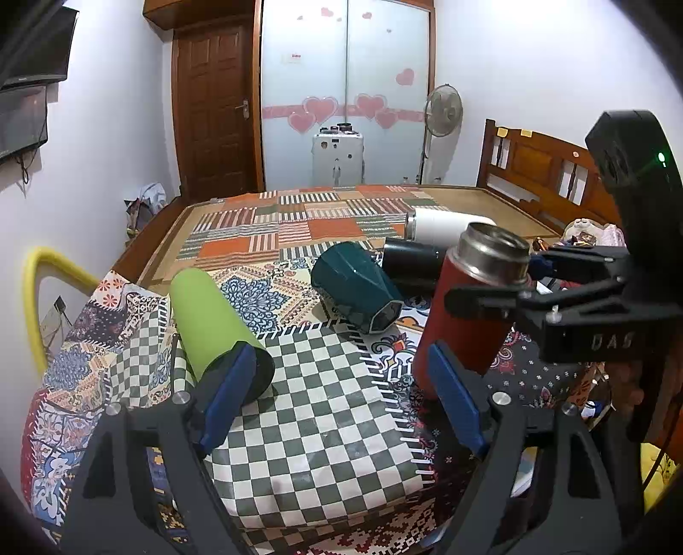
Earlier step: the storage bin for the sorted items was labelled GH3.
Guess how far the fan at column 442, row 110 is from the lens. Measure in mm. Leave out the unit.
1550
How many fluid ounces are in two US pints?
32 fluid ounces
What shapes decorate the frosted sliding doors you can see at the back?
Pink hearts
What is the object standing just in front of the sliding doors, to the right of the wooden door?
It is a small white cabinet with a few items on top.
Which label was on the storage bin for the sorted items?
The storage bin was labelled GH3.
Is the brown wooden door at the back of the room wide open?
No, the wooden door is closed.
